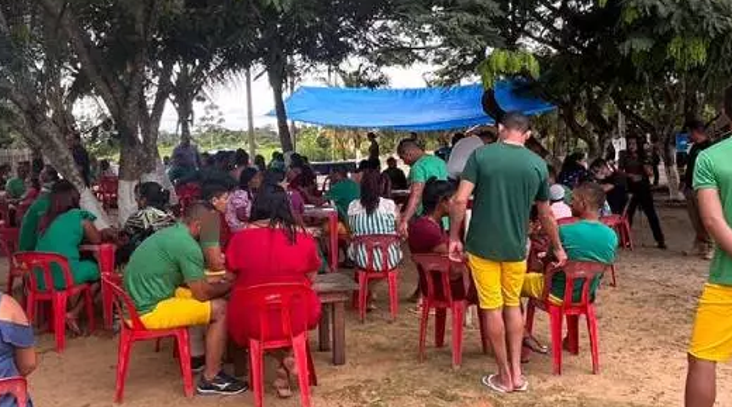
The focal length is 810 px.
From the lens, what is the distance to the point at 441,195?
21.5 feet

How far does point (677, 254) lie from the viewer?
388 inches

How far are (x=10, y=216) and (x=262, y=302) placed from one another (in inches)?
272

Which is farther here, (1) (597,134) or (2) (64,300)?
(1) (597,134)

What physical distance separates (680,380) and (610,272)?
3608mm

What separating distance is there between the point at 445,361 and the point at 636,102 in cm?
1175

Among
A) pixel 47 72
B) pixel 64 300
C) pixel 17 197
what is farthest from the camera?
pixel 17 197

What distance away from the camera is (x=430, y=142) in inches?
1215

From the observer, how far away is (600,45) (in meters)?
11.1

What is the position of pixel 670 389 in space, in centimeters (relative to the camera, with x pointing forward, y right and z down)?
(476, 180, 110)

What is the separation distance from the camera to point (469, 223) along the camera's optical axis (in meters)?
4.71

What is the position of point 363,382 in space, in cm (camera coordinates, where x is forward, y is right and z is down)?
(495, -2, 112)

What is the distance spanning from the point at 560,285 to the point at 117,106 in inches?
202

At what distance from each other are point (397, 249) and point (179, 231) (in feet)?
8.20

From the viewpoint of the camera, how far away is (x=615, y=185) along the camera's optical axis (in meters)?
10.2

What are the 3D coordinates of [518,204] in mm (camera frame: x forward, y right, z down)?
(4549, 844, 18)

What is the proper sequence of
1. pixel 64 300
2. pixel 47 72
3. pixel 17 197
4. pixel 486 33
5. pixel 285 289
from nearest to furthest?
pixel 285 289 → pixel 64 300 → pixel 47 72 → pixel 486 33 → pixel 17 197

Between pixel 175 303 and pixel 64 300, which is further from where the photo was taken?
pixel 64 300

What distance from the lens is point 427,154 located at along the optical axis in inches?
330

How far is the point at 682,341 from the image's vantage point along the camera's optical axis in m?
5.86

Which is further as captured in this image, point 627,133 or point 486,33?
point 627,133

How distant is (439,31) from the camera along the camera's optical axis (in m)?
8.79

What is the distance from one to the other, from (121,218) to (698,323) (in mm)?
5744
